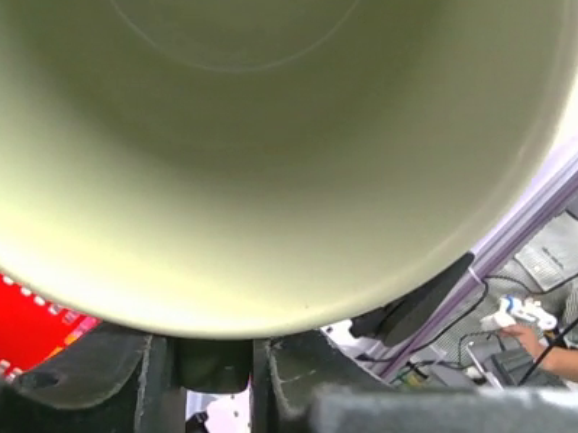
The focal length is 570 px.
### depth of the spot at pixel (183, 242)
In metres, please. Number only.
0.094

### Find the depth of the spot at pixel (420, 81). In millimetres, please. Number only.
98

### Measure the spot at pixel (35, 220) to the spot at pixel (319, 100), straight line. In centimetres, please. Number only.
6.8

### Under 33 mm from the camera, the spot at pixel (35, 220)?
no

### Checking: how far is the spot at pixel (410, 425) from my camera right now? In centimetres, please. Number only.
3.4

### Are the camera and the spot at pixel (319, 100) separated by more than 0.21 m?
no

